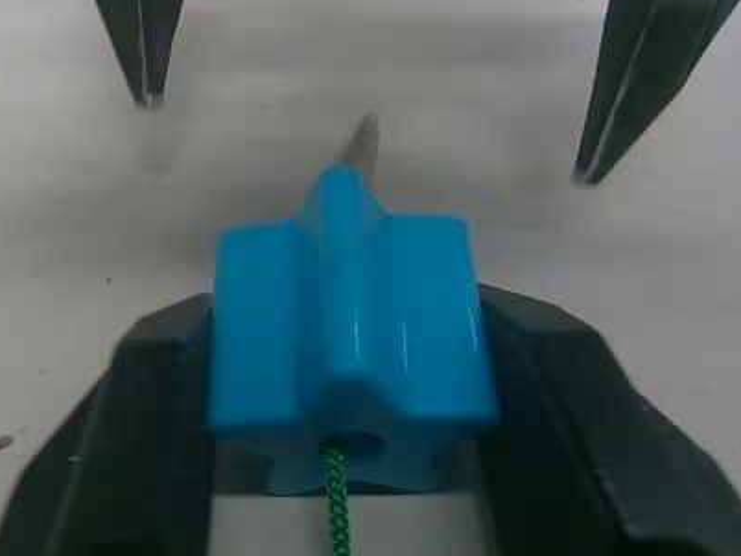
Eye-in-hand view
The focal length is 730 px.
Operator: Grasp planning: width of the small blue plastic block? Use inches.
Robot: 1.2 in, roughly.
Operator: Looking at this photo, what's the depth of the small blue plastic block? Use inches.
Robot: Roughly 2.8 in from the viewpoint.
